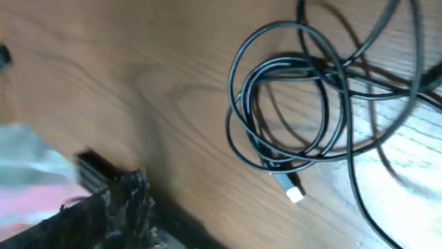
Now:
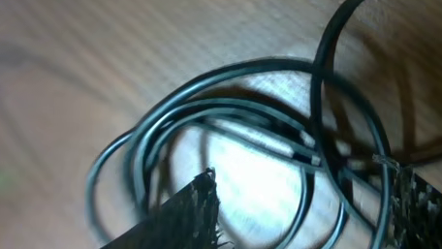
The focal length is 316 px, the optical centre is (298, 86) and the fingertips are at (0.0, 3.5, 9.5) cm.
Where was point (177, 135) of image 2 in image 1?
[257, 91]
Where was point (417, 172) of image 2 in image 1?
[363, 57]
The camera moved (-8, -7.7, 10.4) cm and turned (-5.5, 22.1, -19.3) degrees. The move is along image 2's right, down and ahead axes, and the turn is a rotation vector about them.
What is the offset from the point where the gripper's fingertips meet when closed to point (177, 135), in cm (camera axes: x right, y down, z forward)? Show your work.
In image 1: (257, 91)
Lens distortion: small
Without the rotation = (257, 91) rotated by (5.5, -22.1, 19.3) degrees = (128, 21)
Shift in y = 21 - 135 = -114 px
Pixels from centre = 21 - 86 = -65 px
Depth = (focal length * move down - pixels from centre * move ahead) / shift = (316 * (-7.7) - (-65) * 10.4) / (-114) = (-2433.2 - (-676)) / (-114) = -1757.2 / (-114) = 15.4 cm
Right of the camera = (x - centre x) * depth / focal length = (177 - 298) * 15.4 / 316 = -5.9 cm
Down from the camera = (y - centre y) * depth / focal length = (135 - 86) * 15.4 / 316 = 2.4 cm
From the fingertips = (right, down, depth) - fingertips = (-5.9, 2.4, 15.4) - (0.0, 3.5, 9.5) = (-5.9, -1.1, 5.9) cm
Would the fingertips close on that exact spot? no
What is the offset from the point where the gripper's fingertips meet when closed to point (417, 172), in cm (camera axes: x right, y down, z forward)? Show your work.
In image 1: (363, 57)
Lens distortion: small
Without the rotation = (363, 57) rotated by (5.5, -22.1, 19.3) degrees = (253, 29)
Shift in x = 253 - 417 = -164 px
Pixels from centre = 253 - 298 = -45 px
Depth = (focal length * move right - pixels from centre * move ahead) / shift = (316 * (-8) - (-45) * 10.4) / (-164) = (-2528 - (-468)) / (-164) = -2060 / (-164) = 12.6 cm
Right of the camera = (x - centre x) * depth / focal length = (417 - 298) * 12.6 / 316 = 4.7 cm
Down from the camera = (y - centre y) * depth / focal length = (172 - 86) * 12.6 / 316 = 3.4 cm
From the fingertips = (right, down, depth) - fingertips = (4.7, 3.4, 12.6) - (0.0, 3.5, 9.5) = (4.7, -0.1, 3.1) cm
Would the fingertips close on that exact spot? no
